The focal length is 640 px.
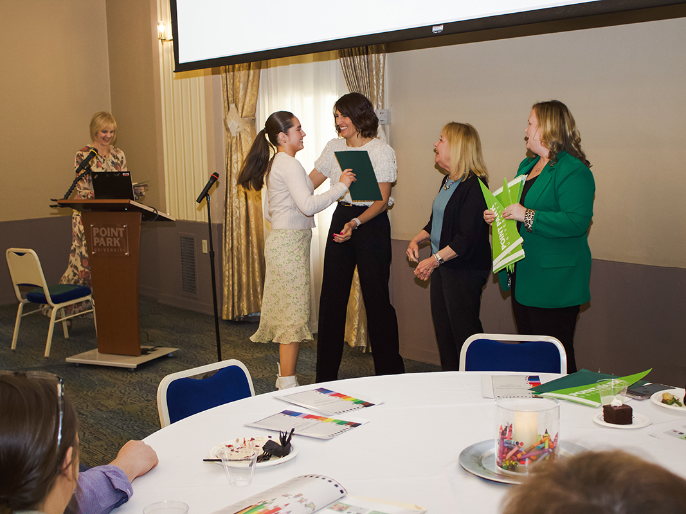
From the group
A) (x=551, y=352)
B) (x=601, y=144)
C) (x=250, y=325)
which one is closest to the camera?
(x=551, y=352)

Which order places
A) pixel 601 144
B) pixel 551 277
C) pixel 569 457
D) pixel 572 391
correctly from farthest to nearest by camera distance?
pixel 601 144 > pixel 551 277 > pixel 572 391 > pixel 569 457

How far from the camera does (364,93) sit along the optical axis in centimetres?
454

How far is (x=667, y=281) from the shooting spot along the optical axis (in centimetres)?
337

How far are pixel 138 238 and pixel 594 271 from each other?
9.63 feet

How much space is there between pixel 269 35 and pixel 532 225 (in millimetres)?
1979

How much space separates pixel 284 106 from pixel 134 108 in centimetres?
256

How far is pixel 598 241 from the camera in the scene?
3648 mm

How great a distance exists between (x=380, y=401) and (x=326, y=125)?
355 centimetres

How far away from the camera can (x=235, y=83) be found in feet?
18.4

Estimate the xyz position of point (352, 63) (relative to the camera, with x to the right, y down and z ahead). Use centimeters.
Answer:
(7, -137, 455)

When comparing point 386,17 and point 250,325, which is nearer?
point 386,17

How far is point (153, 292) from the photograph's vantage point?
718cm

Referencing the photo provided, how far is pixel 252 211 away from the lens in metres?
5.71

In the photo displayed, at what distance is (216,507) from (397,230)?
350cm

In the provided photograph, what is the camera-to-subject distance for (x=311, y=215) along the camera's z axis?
3.72 m

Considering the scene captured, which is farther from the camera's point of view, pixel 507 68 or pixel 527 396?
pixel 507 68

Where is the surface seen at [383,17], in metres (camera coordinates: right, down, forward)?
(0.21, -1.25, 3.35)

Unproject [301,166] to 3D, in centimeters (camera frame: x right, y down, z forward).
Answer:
(-23, -51, 360)

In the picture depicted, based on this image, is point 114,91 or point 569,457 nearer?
point 569,457

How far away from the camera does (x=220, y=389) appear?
2.12 m

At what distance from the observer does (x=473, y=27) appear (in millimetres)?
3087

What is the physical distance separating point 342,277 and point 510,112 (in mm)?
1425
